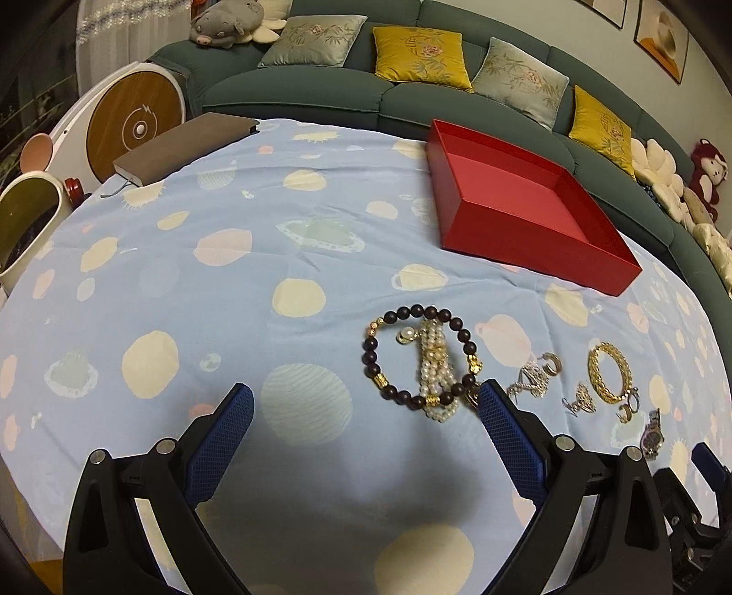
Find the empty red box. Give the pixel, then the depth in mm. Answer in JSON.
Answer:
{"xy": [526, 202], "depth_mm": 318}

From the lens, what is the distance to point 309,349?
15.8 cm

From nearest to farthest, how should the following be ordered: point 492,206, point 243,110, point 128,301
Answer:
point 128,301, point 492,206, point 243,110

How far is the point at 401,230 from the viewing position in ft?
0.77

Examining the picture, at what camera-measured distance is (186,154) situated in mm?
274

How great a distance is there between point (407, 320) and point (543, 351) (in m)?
0.11

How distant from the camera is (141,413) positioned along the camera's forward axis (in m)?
0.12

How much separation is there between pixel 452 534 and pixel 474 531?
0.042 ft

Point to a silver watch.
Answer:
(652, 435)

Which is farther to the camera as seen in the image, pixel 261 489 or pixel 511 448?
pixel 261 489

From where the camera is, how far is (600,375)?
0.563 feet

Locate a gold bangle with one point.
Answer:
[611,373]

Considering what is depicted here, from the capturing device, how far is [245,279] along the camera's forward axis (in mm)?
180

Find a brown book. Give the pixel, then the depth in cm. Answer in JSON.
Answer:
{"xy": [183, 147], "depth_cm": 28.1}

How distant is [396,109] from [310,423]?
2.984ft

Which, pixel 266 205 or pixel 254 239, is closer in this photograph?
pixel 254 239

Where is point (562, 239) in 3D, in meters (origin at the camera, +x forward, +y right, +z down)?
(0.192, 0.163, -0.057)

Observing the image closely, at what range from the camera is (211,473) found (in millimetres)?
68

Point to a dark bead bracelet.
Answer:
(423,357)

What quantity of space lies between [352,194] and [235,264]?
134 mm

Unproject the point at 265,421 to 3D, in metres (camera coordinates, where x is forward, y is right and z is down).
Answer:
(0.129, -0.052, 0.058)

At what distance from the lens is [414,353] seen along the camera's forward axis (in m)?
0.17
